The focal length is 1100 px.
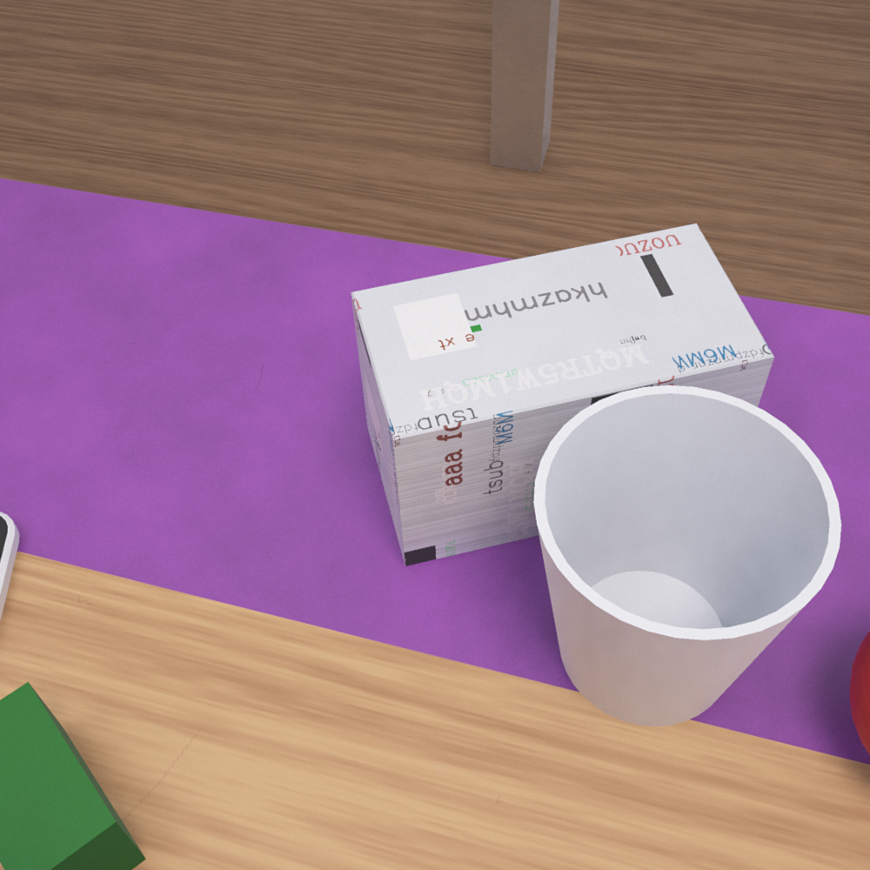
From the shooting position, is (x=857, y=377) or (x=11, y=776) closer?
(x=11, y=776)

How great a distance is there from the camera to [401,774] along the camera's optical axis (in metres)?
0.350

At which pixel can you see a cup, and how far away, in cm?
[678, 545], 37.3 cm

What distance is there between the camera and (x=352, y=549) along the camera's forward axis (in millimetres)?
401

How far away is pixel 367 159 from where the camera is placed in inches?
67.36

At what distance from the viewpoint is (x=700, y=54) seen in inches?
72.88

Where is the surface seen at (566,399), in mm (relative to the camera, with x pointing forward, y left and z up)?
(342, -41, 11)

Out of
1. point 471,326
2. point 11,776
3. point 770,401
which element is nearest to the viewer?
point 11,776

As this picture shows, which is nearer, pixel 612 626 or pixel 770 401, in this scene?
pixel 612 626

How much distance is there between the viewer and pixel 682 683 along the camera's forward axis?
1.030 feet

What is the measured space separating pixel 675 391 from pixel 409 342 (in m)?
0.087

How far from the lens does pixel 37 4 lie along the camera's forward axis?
6.542 ft

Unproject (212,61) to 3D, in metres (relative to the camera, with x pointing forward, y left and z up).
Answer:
(1.876, 0.378, 0.635)

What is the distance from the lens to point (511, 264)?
0.378m

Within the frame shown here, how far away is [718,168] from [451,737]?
147.5cm

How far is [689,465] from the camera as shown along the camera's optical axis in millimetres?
347

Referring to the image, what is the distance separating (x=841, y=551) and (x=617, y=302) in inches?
4.90

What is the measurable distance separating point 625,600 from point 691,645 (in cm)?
9.6
